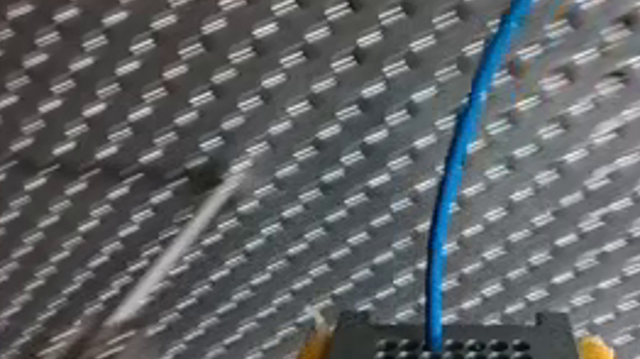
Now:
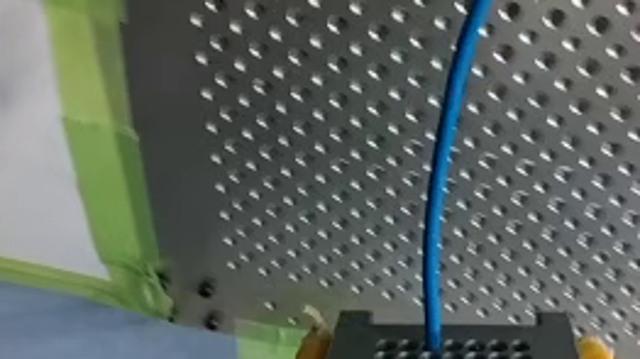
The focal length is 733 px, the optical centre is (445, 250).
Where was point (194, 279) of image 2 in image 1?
out of view
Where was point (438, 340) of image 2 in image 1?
on the gripper
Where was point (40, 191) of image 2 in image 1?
out of view
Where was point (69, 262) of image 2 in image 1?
out of view
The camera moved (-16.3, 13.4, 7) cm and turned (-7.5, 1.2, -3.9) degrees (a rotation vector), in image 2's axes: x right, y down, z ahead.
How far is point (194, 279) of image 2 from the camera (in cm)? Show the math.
In image 1: out of view, so can't triangulate
Depth by eye ~ 48.1 cm
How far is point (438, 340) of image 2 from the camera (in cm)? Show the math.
In image 1: it moves with the camera, so can't triangulate
Depth by eye ~ 12.0 cm
